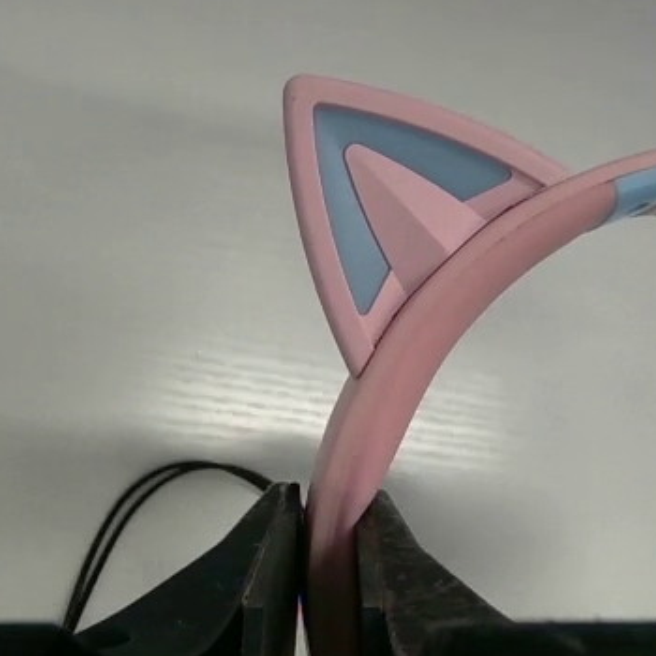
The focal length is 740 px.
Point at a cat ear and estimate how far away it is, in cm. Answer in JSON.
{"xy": [396, 177], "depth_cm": 13.0}
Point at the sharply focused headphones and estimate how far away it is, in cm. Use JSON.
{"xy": [424, 208], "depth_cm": 13.1}
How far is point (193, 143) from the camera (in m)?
0.286
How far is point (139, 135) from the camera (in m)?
0.278
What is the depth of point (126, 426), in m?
0.257
